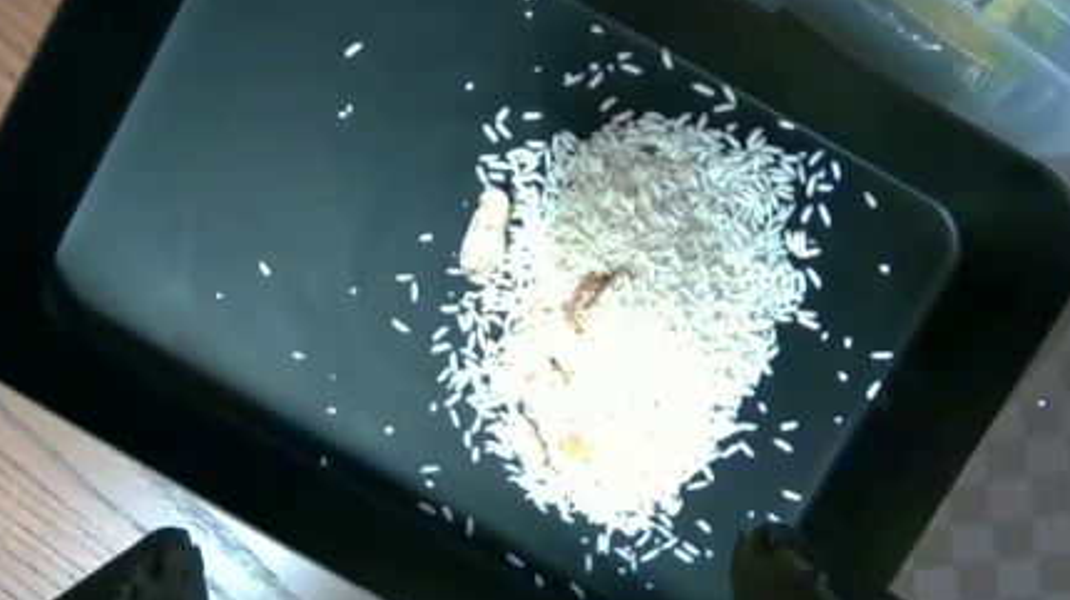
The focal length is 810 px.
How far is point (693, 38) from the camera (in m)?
0.236
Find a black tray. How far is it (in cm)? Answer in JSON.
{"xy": [115, 307], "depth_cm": 25.9}
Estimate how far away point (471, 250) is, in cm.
25.1
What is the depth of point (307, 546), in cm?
22.2
